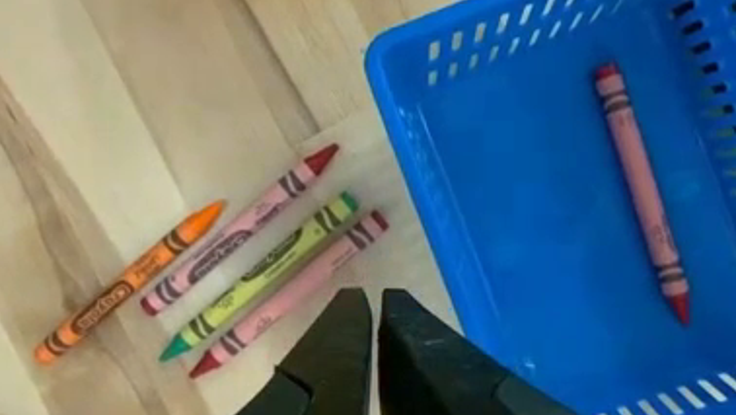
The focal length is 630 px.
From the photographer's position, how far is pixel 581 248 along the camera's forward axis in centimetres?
22.6

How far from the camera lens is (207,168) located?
0.231 meters

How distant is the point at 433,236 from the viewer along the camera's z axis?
174 mm

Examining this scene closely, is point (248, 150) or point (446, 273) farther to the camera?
point (248, 150)

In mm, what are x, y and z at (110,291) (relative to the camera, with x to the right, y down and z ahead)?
(-97, 31, 231)

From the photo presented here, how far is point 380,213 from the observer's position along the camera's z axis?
0.228 metres

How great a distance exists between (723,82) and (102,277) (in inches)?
8.79

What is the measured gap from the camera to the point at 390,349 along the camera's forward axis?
0.296 feet

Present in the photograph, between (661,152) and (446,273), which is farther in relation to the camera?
(661,152)

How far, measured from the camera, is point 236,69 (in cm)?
23.0

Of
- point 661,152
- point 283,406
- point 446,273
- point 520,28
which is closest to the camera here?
point 283,406

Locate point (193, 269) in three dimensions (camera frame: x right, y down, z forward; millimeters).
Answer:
(-64, 23, 228)

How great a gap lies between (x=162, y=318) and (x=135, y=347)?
16 mm

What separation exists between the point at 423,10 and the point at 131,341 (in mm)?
163

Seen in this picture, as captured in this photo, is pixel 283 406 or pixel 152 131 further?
pixel 152 131

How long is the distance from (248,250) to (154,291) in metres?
0.038

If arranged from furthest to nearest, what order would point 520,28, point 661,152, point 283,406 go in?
1. point 661,152
2. point 520,28
3. point 283,406

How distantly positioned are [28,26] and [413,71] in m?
0.148

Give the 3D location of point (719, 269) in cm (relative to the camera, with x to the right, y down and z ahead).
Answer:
(12.0, 2.2, 22.3)

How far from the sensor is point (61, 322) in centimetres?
23.5

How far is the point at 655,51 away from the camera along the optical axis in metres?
0.222

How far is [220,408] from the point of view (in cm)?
23.4

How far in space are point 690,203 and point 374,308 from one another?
11.4 centimetres
